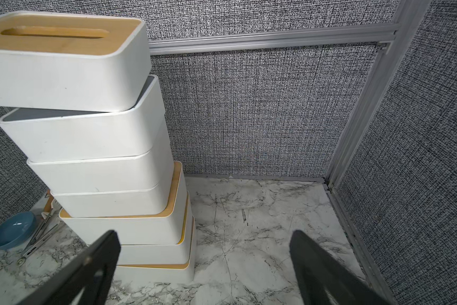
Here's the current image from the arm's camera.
how to center the jaws on the top tissue box at x=54, y=77? left or right, up or down, how much
A) 0.16 m right; 0.06 m down
B) 0.16 m right; 0.06 m up
C) 0.16 m left; 0.06 m down
D) 0.16 m left; 0.06 m up
D
How far does the hand have to reach forward to get level with the top tissue box at x=54, y=77?
A) 0.13 m
B) 0.07 m
C) 0.04 m
D) 0.02 m
A
depth of the grey-lidded box at x=81, y=135
A) 0.46 m
B) 0.22 m
B
left or right to line up w/ the grey-lidded box at x=81, y=135?
A) right
B) left
B
